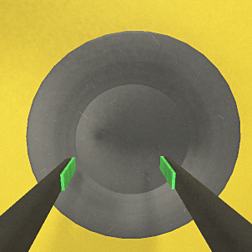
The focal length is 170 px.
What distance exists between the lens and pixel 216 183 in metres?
0.214

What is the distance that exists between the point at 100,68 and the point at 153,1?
96 millimetres

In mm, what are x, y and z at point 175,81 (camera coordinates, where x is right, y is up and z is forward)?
(57, 52, 198)

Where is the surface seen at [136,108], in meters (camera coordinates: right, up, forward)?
(0.012, 0.022, 0.206)

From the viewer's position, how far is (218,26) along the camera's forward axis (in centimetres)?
20.0

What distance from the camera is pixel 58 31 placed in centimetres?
18.9

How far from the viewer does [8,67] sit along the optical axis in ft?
0.629

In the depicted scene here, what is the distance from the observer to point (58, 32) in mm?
189

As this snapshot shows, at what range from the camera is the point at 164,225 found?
0.719 ft

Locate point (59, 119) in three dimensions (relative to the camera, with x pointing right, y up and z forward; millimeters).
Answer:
(-80, 8, 195)

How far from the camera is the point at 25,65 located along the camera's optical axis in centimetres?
19.3

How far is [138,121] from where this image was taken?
0.209m

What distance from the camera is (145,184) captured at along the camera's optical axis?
224 mm
